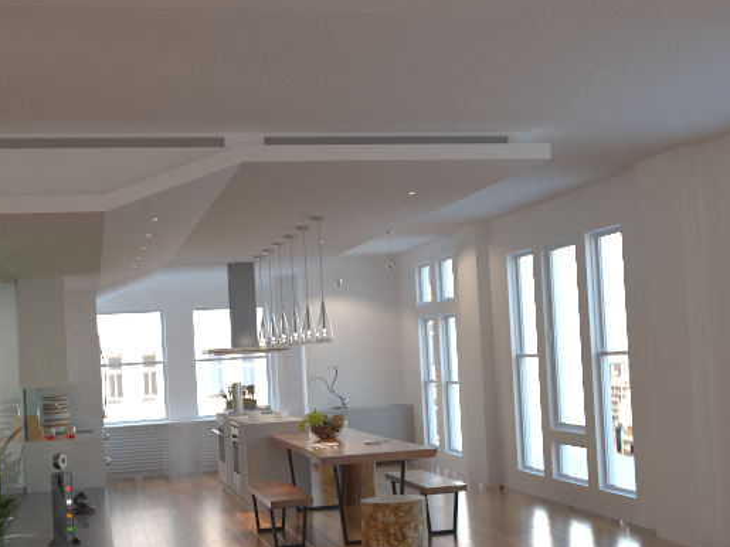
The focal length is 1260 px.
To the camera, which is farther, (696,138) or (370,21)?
(696,138)

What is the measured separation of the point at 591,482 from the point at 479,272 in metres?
3.19

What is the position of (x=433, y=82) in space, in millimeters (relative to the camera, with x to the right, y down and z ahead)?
(326, -906, 6001)

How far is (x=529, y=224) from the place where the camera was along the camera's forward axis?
38.3 ft

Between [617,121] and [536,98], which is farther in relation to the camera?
[617,121]

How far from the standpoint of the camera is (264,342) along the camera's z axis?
1334 centimetres

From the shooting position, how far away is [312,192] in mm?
8414

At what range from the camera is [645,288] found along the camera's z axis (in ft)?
29.3

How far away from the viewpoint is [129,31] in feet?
16.0

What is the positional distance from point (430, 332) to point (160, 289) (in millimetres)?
3628

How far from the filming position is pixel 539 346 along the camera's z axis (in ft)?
37.8

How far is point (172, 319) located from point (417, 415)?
3464 millimetres

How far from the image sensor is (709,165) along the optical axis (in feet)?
26.9

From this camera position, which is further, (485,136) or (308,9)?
(485,136)

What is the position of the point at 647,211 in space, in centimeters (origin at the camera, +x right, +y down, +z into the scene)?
(201, -44, 887)

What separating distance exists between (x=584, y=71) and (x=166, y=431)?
11.6 meters

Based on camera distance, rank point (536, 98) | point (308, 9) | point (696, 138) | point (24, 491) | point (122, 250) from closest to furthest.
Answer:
point (308, 9), point (536, 98), point (696, 138), point (122, 250), point (24, 491)

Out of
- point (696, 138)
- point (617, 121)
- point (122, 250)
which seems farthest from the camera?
point (122, 250)

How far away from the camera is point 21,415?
37.2 ft

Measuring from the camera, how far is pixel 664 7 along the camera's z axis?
4493 mm

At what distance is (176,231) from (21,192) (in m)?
3.18

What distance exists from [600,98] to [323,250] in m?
6.82

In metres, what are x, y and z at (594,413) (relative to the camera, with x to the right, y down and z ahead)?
(1.90, 1.16, 10.28)
